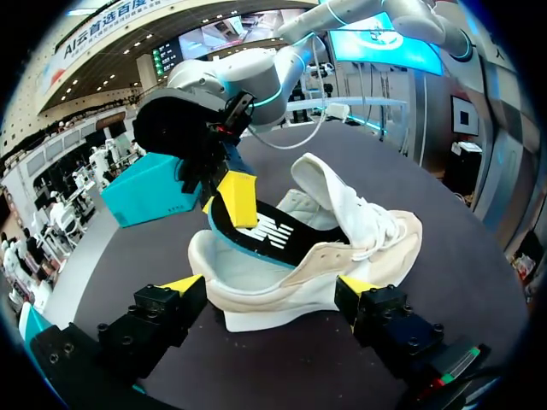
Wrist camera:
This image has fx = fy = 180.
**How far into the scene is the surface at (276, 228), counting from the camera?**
Around 14.8 cm

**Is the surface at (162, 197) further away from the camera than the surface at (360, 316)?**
Yes

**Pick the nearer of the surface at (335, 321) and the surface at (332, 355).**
The surface at (332, 355)

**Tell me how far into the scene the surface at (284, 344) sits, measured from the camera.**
Around 15.9 cm

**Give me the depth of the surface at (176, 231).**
Around 36.8 cm

